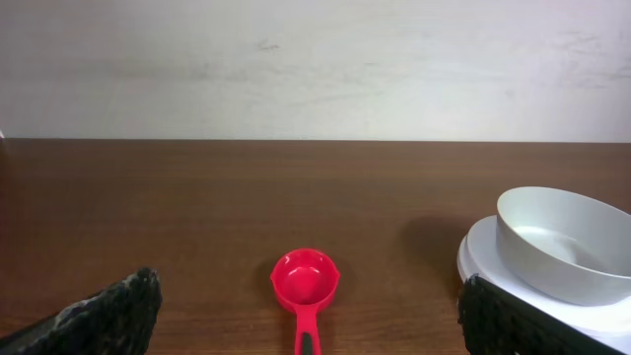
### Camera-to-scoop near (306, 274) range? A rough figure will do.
31 cm

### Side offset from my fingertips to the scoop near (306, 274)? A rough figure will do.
left by 1 cm

